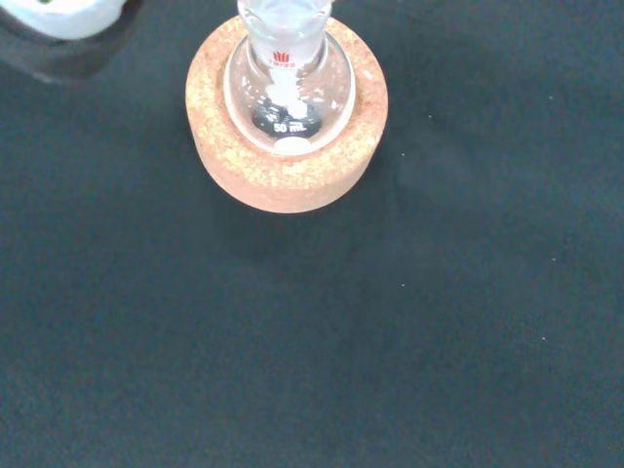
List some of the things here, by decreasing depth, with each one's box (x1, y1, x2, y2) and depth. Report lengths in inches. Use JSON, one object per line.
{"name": "cork ring stand", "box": [186, 17, 388, 214], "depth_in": 8.7}
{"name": "clear glass flask", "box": [223, 0, 356, 156], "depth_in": 8.1}

